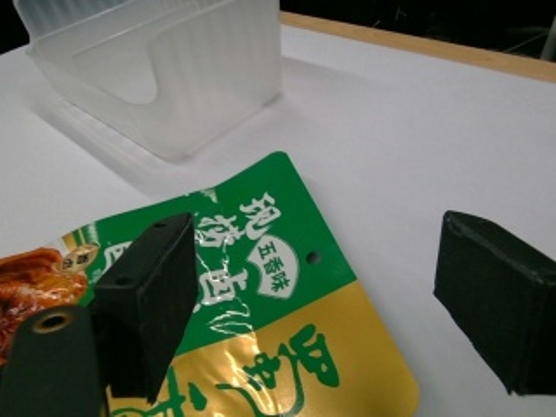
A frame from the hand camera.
Prompt: Camera-to-pouch at pixel (264, 287) range?
Response: 183 millimeters

Prompt: Can you tell how far the surface at (181, 47) is from the camera?
Response: 231 millimeters

Prompt: Determine whether the surface at (468, 86) or the surface at (330, 379) is closer to the camera.
Response: the surface at (330, 379)

Prompt: Compute the depth of the surface at (13, 127) in camera coordinates.
Response: 359 millimeters

Prompt: what is distance of the surface at (348, 164) to the camera
Response: 255 millimeters

Prompt: Let me know how far beyond the surface at (178, 261) the surface at (7, 252) sits along the viewing direction.
Response: 160 millimeters

